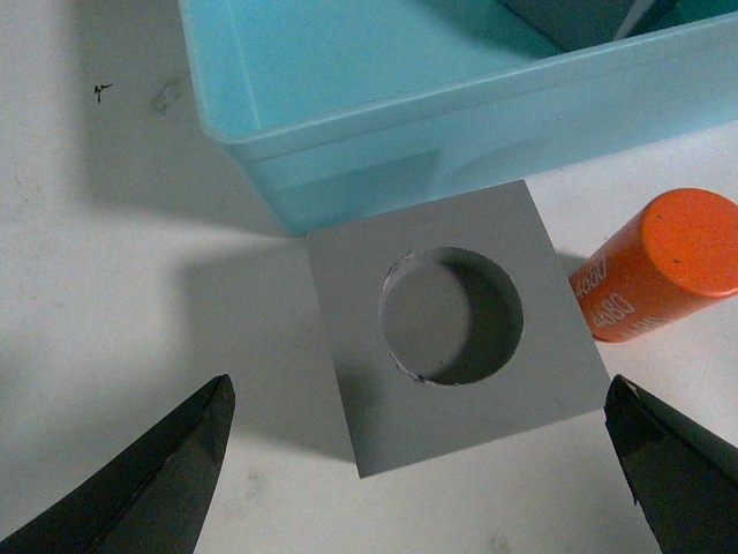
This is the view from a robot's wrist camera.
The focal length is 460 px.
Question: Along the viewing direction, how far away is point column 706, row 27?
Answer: Approx. 0.168 m.

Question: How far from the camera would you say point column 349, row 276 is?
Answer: Approx. 0.167 m.

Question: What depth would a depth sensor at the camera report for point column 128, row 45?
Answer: Approx. 0.315 m.

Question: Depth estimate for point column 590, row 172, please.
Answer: Approx. 0.265 m.

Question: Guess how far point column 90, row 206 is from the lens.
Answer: Approx. 0.272 m.

